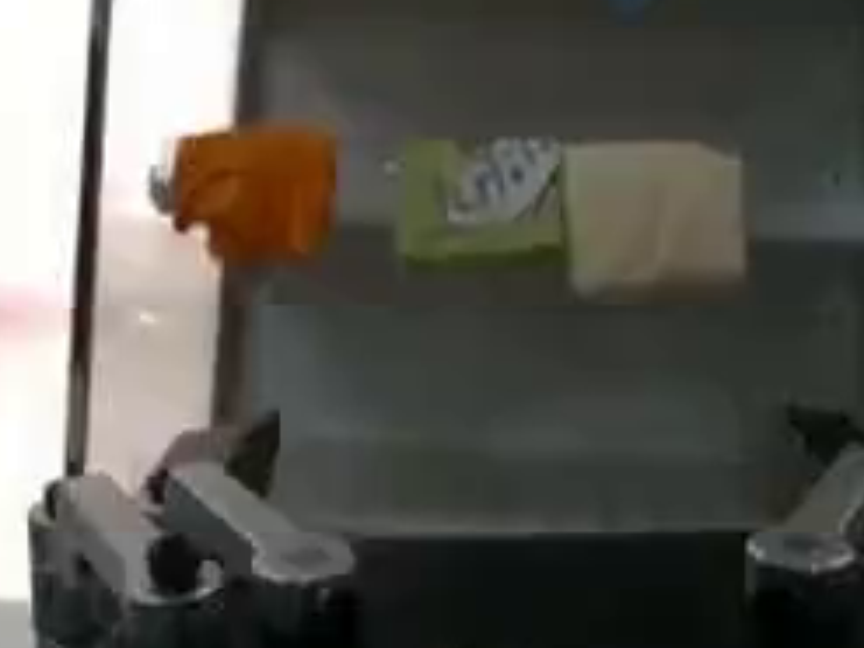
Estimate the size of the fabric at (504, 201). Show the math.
Actual size ≈ 17.7 cm
Edges: (400, 201), (561, 201)
Size in pixels = 561 − 400 = 161 px
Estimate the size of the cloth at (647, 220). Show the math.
Actual size ≈ 18.4 cm
Edges: (568, 220), (739, 220)
Size in pixels = 739 − 568 = 171 px
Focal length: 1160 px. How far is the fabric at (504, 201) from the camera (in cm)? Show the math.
Distance from the camera = focal length × actual size ÷ size in pixels = 1160 × 17.7 ÷ 161 = 127.5 cm
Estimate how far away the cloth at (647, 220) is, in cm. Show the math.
Distance from the camera = focal length × actual size ÷ size in pixels = 1160 × 18.4 ÷ 171 = 124.8 cm
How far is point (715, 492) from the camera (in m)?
1.442
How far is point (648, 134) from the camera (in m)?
1.658
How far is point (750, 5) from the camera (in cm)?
162.1
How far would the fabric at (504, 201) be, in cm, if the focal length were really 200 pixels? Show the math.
Distance from the camera = focal length × actual size ÷ size in pixels = 200 × 17.7 ÷ 161 = 22.0 cm
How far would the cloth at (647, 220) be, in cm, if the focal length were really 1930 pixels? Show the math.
Distance from the camera = focal length × actual size ÷ size in pixels = 1930 × 18.4 ÷ 171 = 207.7 cm
